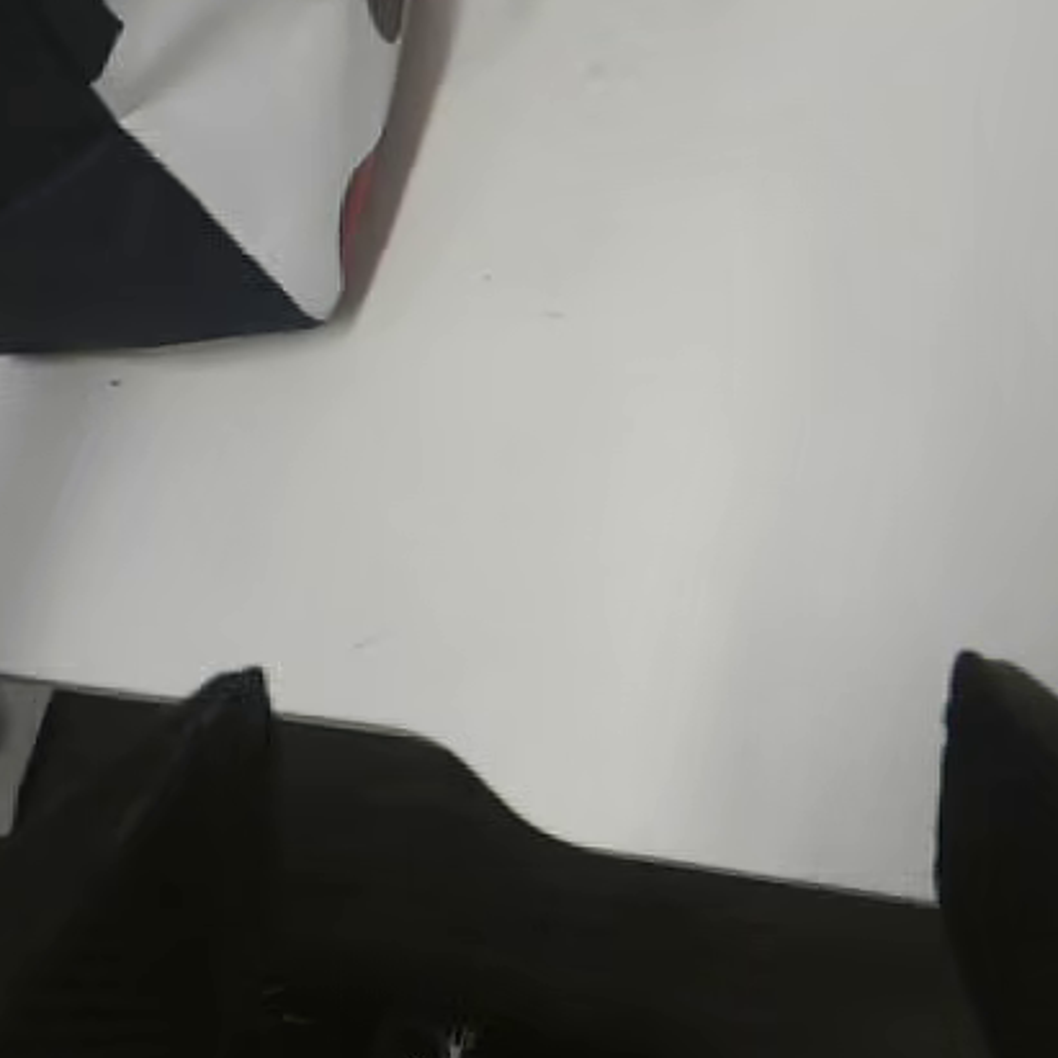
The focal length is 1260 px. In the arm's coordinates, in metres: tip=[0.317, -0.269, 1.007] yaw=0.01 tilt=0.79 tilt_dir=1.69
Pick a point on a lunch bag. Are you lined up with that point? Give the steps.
Lunch bag: at (24, 207)
Going straight down, the gripper lands at: (690, 888)
Offset right in the image ≈ -0.179 m
Offset up in the image ≈ 0.184 m
Image right, in the arm's axes = (cos(yaw), sin(yaw)) = (cos(0.01), sin(0.01)) = (1.000, 0.010)
Image up, in the arm's axes = (-sin(yaw), cos(yaw)) = (-0.010, 1.000)
Move = offset right * image right + offset up * image up = -0.179 * (1.000, 0.010) + 0.184 * (-0.010, 1.000) = (-0.181, 0.182) m
New position = tip + move = (0.317, -0.269) + (-0.181, 0.182) = (0.136, -0.087) m
Distance to move = sqrt((-0.181)^2 + 0.182^2) = 0.257 m
Lined up (within 0.02 m)? 0.257 >= 0.02, so no
